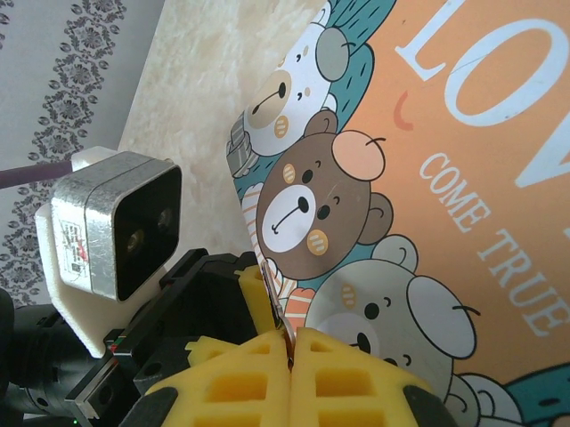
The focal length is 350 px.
Please tell me the depth of the point at column 436, row 76 as seen from the camera. [centimeters] A rough figure will do. Use a full sentence.
From where the picture was taken, the point at column 436, row 76 is about 9 cm away.

Please tell me the depth of the point at column 203, row 314 as seen from the camera. [centimeters] A rough figure will do. Use a full sentence.
From where the picture was taken, the point at column 203, row 314 is about 17 cm away.

Please tell me the depth of the point at column 98, row 36 as seen from the camera. [centimeters] A rough figure will do. Use a full sentence.
From where the picture was taken, the point at column 98, row 36 is about 56 cm away.

Please tell me the depth of the point at column 37, row 278 as seen from the camera. [centimeters] A rough figure will do. Use a full sentence.
From where the picture was taken, the point at column 37, row 278 is about 62 cm away.

Please tell me the depth of the point at column 293, row 173 as seen from the camera. [centimeters] A rough figure will do. Use a full sentence.
From where the picture was taken, the point at column 293, row 173 is about 12 cm away.

Please tell me the depth of the point at column 507, row 252 as seen from the camera. [centimeters] A rough figure will do. Use a full sentence.
From where the picture was taken, the point at column 507, row 252 is about 7 cm away.

From the viewpoint of this shot, is the point at column 12, row 106 under 40 cm away? Reply YES or NO.
NO

